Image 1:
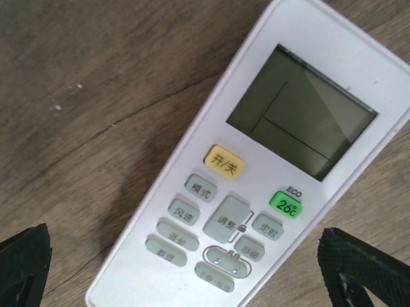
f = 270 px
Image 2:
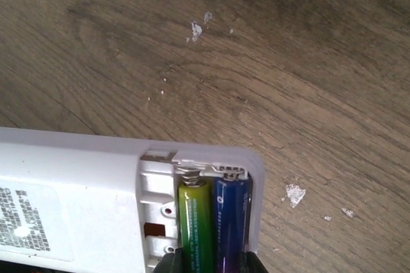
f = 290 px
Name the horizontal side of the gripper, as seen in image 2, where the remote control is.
Left.
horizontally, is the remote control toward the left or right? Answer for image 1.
Right.
